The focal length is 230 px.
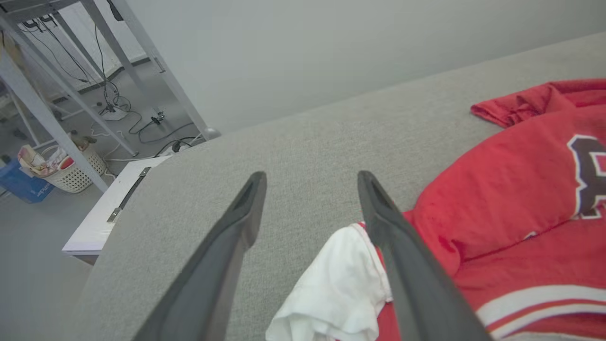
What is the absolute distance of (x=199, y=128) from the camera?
0.66 meters

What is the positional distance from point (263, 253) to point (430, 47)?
1.927 ft

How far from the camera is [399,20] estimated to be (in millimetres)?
493

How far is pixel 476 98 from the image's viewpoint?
0.958ft

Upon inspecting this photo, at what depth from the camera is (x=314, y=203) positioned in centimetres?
23.7

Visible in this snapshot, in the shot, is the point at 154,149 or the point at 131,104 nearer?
the point at 154,149

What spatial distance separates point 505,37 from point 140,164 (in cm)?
109.5

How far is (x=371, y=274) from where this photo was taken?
0.532 ft

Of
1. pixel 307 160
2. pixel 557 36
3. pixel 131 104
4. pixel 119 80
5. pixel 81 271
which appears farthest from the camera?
pixel 119 80

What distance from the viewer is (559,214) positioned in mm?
155

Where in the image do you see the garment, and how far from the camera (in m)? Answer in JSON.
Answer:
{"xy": [511, 189], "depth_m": 0.162}

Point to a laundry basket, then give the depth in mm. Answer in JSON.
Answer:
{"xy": [71, 171], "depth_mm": 995}

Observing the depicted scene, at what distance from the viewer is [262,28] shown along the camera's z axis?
0.49m

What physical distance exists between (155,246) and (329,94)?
19.81 inches

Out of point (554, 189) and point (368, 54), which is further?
point (368, 54)

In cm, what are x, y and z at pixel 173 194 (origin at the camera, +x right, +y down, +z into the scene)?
(-17.7, 4.4, 31.6)

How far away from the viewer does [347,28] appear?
1.635ft

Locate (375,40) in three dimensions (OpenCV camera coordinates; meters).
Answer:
(0.165, -0.277, 0.520)
